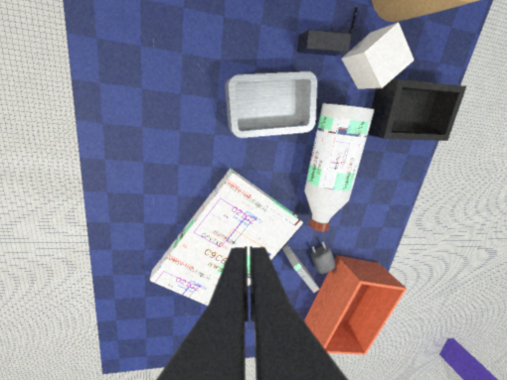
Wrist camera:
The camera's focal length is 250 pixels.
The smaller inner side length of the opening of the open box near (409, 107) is 58mm.
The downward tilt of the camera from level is 66°.
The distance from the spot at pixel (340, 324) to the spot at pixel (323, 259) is 199mm.
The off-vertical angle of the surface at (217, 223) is 90°.
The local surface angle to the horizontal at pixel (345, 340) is 90°.
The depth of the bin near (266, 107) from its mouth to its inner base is 26mm.
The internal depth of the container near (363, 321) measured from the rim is 65mm.
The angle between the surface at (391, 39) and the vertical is 90°.
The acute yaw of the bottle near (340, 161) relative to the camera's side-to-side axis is 83°.
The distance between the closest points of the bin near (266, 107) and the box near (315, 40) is 25mm.
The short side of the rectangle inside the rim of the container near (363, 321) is 92mm.
